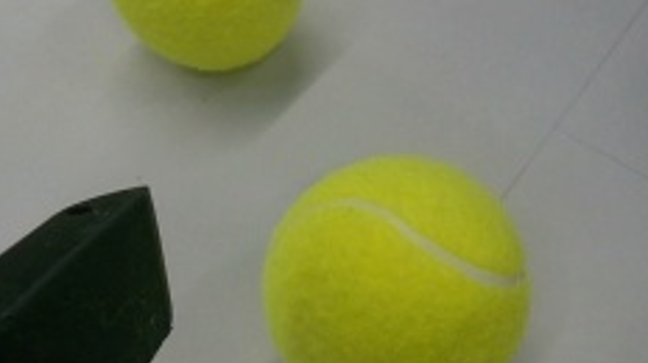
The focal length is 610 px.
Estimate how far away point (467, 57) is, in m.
0.24
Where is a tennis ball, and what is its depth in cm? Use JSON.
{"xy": [395, 286], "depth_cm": 12.3}
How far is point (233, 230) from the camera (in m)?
0.20
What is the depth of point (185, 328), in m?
0.18
